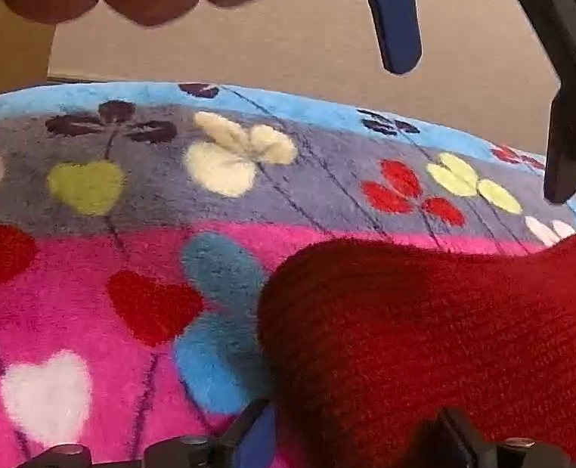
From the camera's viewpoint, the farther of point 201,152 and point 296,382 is point 201,152.
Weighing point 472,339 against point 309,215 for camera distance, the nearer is point 472,339.
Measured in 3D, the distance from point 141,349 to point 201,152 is 11.7 centimetres.
